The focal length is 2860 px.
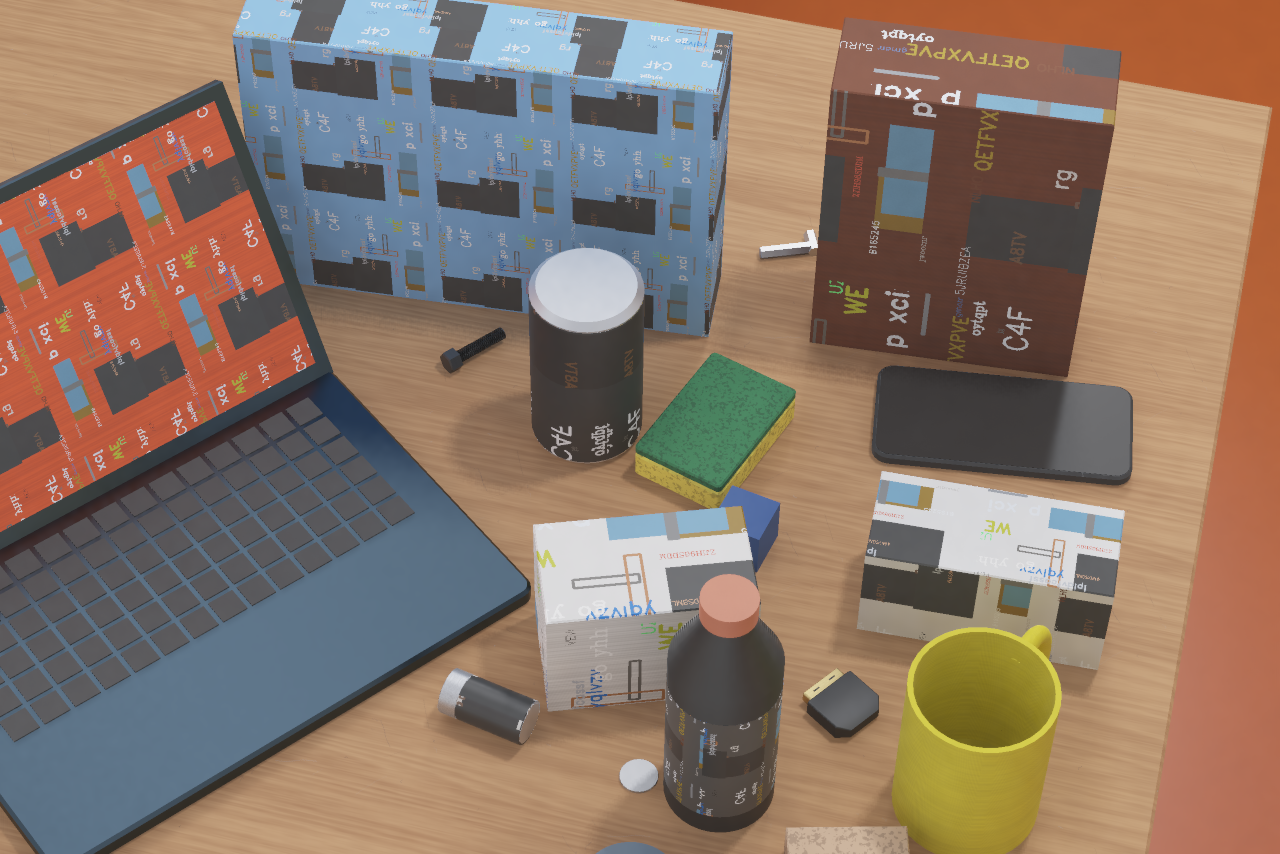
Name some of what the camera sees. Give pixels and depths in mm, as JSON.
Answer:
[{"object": "coin", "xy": [638, 776], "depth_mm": 1545}, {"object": "laptop", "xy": [191, 493], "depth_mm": 1658}]

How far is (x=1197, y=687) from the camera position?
252.9 cm

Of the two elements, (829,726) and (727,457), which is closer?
(829,726)

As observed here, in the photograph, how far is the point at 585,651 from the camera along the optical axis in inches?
60.47

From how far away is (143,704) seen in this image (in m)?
1.560

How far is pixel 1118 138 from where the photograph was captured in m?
1.880

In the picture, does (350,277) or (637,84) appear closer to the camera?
(637,84)

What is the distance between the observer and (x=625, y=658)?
1.545 metres

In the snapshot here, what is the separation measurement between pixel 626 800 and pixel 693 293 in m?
0.344

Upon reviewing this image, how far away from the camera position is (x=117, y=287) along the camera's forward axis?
5.362 ft

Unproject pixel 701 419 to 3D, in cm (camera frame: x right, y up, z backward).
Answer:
(3.6, 0.4, -168.2)

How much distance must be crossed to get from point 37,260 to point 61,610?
0.197m

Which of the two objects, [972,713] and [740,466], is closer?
[972,713]

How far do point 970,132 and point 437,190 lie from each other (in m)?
0.322

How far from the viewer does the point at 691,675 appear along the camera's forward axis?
4.719 ft

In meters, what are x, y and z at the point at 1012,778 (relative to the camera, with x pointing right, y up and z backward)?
(0.190, -0.180, -1.461)

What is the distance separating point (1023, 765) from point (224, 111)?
0.593 metres

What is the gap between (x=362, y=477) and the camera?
1.666 m
